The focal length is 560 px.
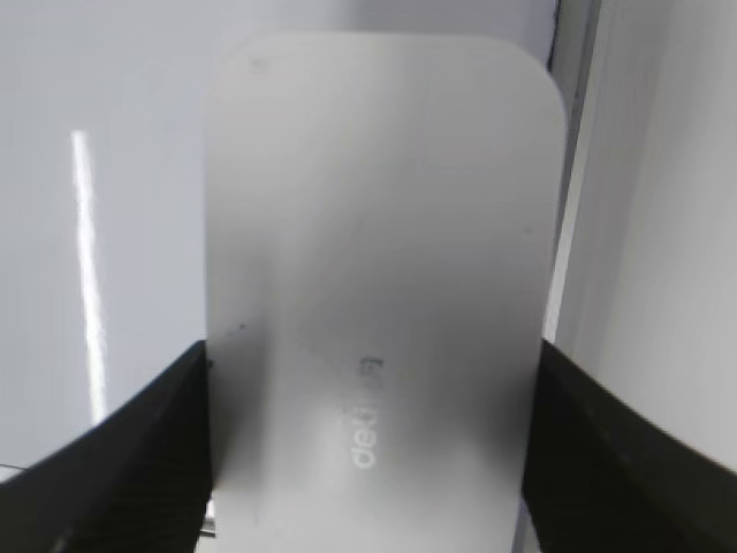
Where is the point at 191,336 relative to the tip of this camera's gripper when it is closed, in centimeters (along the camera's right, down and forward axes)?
(-8.0, 1.1, 13.5)

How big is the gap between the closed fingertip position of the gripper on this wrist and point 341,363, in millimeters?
20

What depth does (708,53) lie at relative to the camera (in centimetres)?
20.3

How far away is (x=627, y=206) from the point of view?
22.1cm

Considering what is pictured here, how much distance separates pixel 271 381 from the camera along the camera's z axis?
0.10 m

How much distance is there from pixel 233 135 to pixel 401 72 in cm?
3.1

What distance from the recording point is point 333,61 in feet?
0.31

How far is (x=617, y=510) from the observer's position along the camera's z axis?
2.87 inches

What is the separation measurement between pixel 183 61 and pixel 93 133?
0.163 feet

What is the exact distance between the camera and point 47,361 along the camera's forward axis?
26.9cm

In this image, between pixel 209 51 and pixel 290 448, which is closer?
pixel 290 448

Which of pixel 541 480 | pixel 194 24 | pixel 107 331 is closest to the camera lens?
pixel 541 480

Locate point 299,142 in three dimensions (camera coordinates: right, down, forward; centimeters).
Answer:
(-1.2, -1.9, 9.6)

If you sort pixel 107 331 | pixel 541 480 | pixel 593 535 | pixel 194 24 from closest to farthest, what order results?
pixel 593 535, pixel 541 480, pixel 194 24, pixel 107 331

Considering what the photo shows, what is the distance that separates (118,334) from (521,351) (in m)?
0.21

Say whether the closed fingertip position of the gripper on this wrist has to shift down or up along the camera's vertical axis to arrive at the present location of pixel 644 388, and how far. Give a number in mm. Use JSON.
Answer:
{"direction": "down", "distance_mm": 31}

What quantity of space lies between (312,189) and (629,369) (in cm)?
19.5

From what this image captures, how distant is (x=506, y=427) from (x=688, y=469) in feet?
0.12

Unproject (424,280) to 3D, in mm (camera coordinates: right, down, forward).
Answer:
(9, 4, 99)

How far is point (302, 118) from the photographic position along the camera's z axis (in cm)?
9.5

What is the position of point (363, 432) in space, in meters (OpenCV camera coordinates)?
(-0.001, 0.033, 0.104)

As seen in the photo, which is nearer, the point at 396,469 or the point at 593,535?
the point at 593,535

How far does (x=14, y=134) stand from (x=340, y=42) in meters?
0.20

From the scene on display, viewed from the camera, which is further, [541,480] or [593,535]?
[541,480]

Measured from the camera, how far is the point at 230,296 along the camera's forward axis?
10.3cm

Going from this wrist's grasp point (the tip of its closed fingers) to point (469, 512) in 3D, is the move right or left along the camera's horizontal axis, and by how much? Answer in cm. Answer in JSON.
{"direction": "right", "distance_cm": 2.0}

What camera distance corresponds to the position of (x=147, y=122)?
0.23 meters
